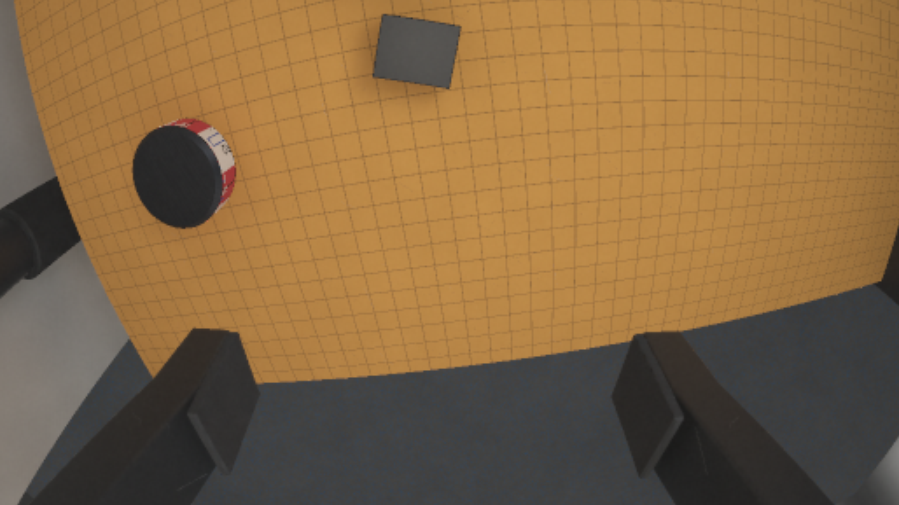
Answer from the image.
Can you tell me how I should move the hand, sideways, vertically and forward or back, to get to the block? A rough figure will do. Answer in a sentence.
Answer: It needs 1 inch to the left, 2 inches up and 9 inches forward.
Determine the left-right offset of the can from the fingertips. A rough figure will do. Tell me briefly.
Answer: Probably 7 inches to the left.
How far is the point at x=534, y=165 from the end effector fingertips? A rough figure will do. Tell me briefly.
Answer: Roughly 11 inches.
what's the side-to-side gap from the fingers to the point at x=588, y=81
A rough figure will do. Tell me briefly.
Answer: Probably 4 inches to the right.
